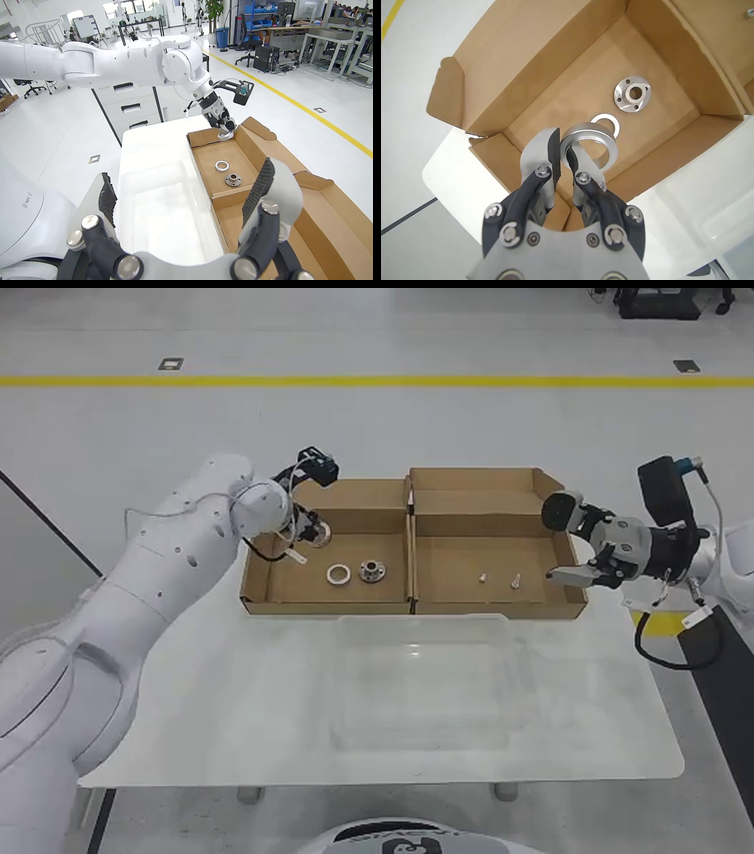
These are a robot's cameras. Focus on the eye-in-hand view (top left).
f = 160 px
Q1. Do you know how wide the whiteboard seen at (x=84, y=26) is? Roughly is fine. Answer in a sentence.
A1. From the image, the width of the whiteboard seen at (x=84, y=26) is estimated at 0.5 metres.

Q2. checking depth order, the whiteboard seen at (x=84, y=26) or the white drawer cabinet seen at (x=132, y=107) nearer the camera? Answer in a sentence.
A2. In the depth comparison of the whiteboard seen at (x=84, y=26) and the white drawer cabinet seen at (x=132, y=107), the closer one is the white drawer cabinet.

Q3. From this vantage point, how far off is the potted plant seen at (x=213, y=11)? Roughly is fine. Answer in a sentence.
A3. Relative to the camera, the potted plant seen at (x=213, y=11) sits at a depth of 4.4 metres.

